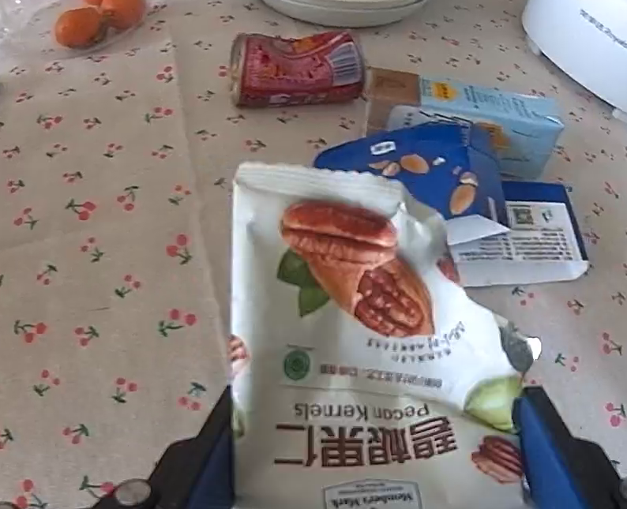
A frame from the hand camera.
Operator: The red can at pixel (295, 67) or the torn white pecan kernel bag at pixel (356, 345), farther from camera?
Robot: red can
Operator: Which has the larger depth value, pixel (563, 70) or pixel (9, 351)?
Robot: pixel (563, 70)
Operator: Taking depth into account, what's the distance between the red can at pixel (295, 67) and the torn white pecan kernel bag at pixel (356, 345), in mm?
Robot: 237
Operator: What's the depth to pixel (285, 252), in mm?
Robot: 113
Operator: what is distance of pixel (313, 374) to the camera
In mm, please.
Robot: 105
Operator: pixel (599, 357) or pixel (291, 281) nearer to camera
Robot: pixel (291, 281)
